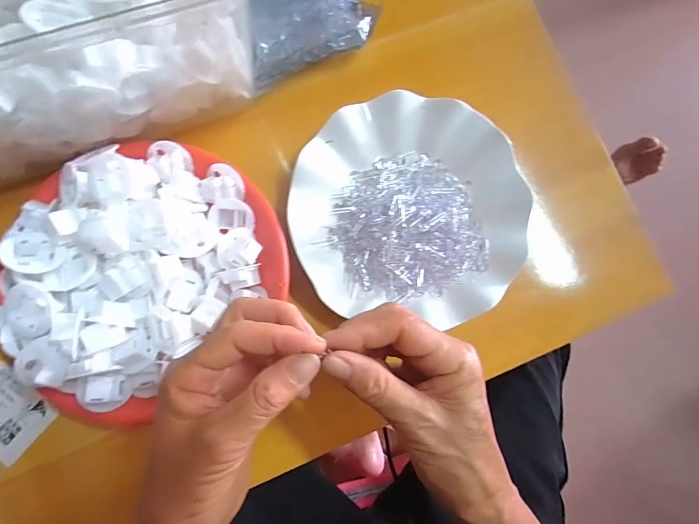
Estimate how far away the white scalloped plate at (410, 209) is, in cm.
30.2
